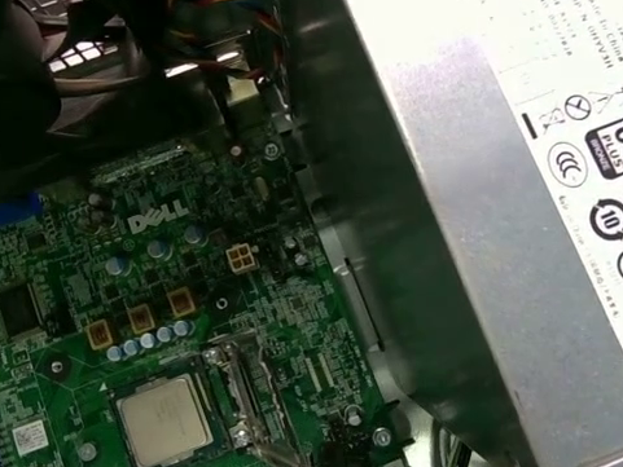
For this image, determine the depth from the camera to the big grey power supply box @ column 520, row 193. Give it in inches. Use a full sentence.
Looking through the camera, the big grey power supply box @ column 520, row 193 is about 3.3 in away.
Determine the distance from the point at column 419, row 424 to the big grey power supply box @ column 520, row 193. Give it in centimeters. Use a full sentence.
The point at column 419, row 424 and the big grey power supply box @ column 520, row 193 are 16.5 cm apart.
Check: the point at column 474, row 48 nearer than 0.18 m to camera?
yes
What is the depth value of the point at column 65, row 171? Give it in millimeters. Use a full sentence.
From the viewpoint of this photo, the point at column 65, row 171 is 179 mm away.
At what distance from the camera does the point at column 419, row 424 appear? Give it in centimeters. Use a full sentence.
Seen from the camera, the point at column 419, row 424 lies at a depth of 22.1 cm.
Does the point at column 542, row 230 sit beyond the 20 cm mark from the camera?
no
